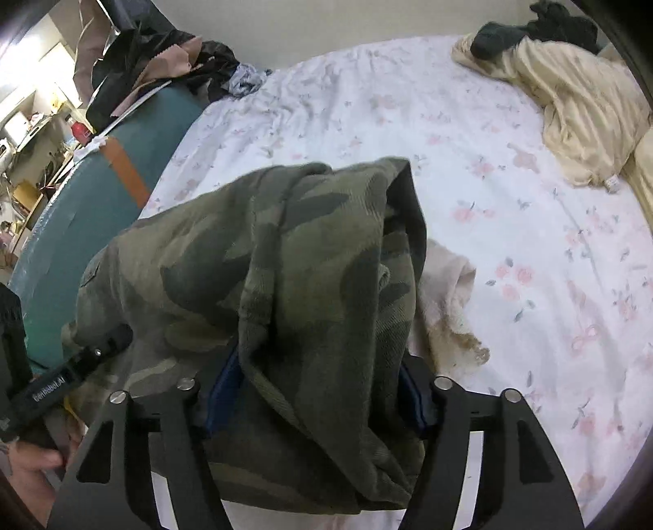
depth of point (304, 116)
0.437 meters.
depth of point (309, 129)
0.399 meters.
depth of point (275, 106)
0.523 meters.
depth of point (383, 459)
0.068 meters.
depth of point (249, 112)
0.547 meters.
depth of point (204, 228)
0.104 meters.
